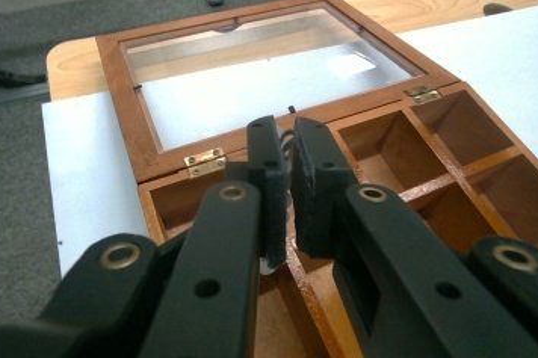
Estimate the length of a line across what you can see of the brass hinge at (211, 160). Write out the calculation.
True size: about 2.4 cm
Opposite edges: (188, 168), (225, 157)
Size in the image = sqrt((225 - 188)^2 + (168 - 157)^2) = 39 px
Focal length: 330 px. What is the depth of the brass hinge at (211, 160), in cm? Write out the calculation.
Distance = focal length * true size / size in the image = 330 * 2.4 / 39 = 20.3 cm
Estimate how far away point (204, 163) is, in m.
0.201
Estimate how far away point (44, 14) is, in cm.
125.9
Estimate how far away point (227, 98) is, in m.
0.289
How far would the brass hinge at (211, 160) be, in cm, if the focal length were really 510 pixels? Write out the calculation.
Distance = focal length * true size / size in the image = 510 * 2.4 / 39 = 31.4 cm
